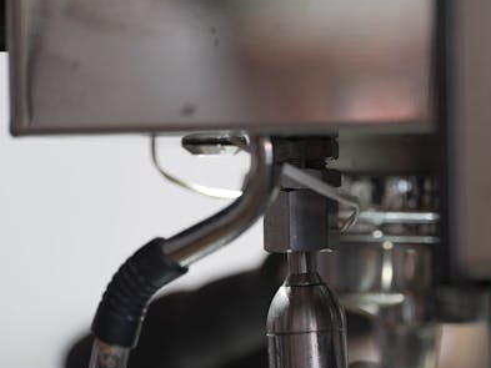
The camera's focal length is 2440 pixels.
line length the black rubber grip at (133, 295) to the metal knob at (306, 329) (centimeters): 7.4
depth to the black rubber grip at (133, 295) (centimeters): 70.6
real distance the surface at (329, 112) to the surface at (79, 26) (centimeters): 7.4
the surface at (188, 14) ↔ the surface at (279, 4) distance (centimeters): 2.5
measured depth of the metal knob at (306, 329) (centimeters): 76.0
